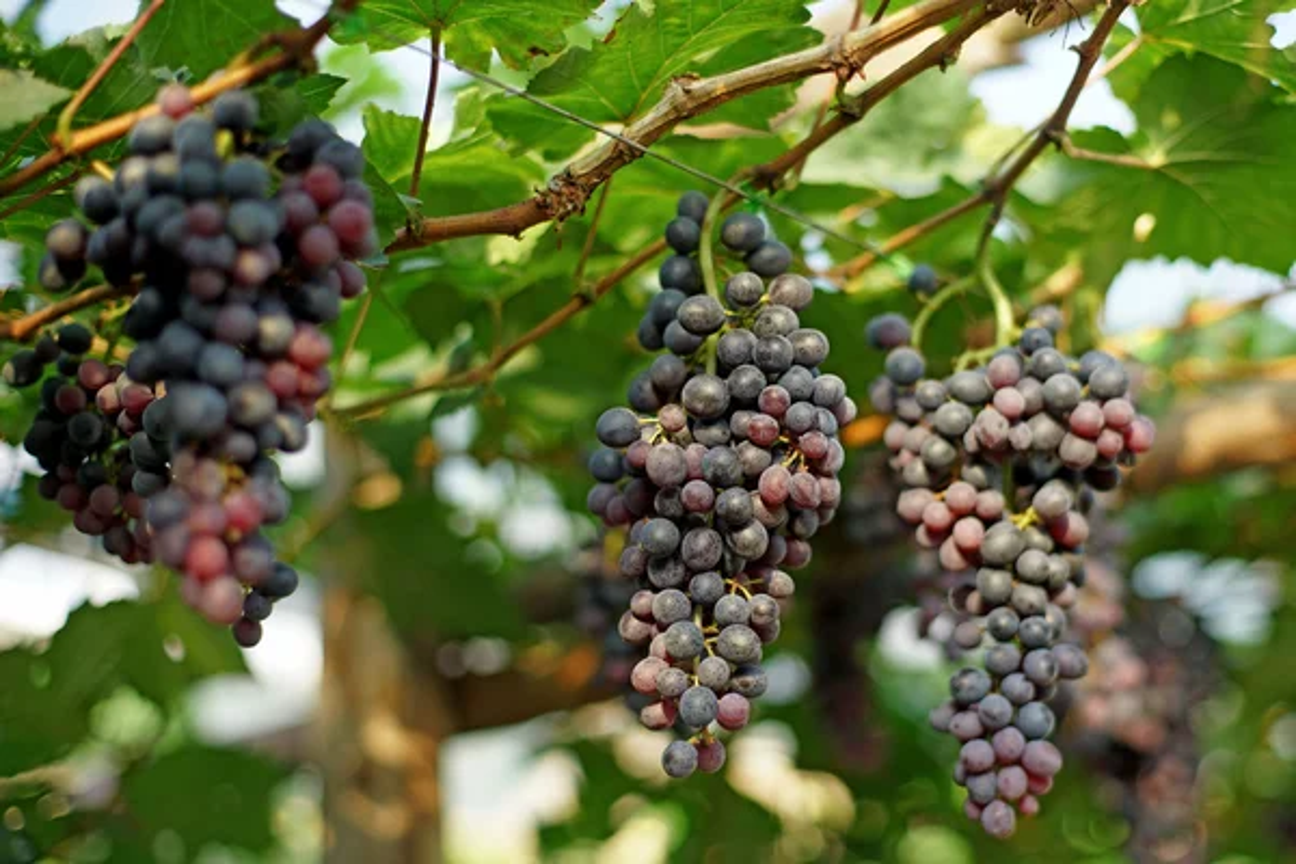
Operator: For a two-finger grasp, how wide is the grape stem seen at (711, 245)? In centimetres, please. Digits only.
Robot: 0.6
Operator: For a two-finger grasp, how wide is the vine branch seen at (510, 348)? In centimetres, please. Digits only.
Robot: 0.6
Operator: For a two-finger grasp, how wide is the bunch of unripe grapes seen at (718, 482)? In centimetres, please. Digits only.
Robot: 8.5
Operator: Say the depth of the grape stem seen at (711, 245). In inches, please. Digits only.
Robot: 28.8
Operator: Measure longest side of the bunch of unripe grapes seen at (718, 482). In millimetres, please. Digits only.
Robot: 193
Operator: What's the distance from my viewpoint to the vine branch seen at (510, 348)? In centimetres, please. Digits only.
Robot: 86.3
